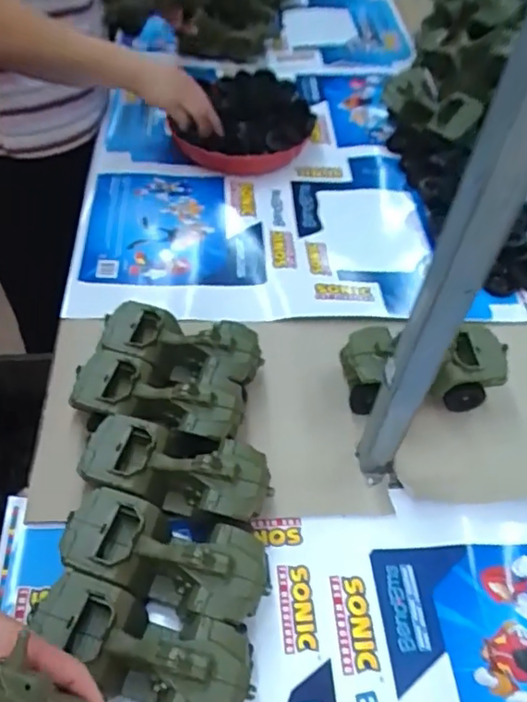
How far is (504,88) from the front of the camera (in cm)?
33.0

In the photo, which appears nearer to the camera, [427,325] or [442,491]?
[427,325]

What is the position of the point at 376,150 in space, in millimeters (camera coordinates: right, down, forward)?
(193, -345, 1045)

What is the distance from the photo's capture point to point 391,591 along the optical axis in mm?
536

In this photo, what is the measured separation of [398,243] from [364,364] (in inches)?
11.14

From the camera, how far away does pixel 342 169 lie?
3.264 ft

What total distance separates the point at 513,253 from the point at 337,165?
0.346 metres

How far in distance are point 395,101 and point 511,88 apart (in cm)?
82.3

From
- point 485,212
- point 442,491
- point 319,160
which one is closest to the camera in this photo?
point 485,212

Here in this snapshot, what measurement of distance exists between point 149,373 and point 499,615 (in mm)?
415

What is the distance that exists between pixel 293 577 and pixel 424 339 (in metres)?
0.252

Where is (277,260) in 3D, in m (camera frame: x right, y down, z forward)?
(0.018, -0.125, 0.821)

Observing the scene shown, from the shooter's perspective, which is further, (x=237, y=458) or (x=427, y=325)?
(x=237, y=458)

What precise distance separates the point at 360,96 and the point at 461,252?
848mm

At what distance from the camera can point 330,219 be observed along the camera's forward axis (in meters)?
0.908

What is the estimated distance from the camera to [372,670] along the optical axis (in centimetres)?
48.8

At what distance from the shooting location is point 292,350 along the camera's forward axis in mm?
732

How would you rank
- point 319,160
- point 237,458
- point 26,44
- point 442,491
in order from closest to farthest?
point 237,458 < point 442,491 < point 26,44 < point 319,160

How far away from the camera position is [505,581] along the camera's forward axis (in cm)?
54.9

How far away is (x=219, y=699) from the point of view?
1.340 feet

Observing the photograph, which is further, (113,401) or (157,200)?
(157,200)

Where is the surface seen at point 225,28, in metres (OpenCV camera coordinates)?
(-0.074, -0.605, 1.138)

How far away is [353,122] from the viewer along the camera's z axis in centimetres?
112.0
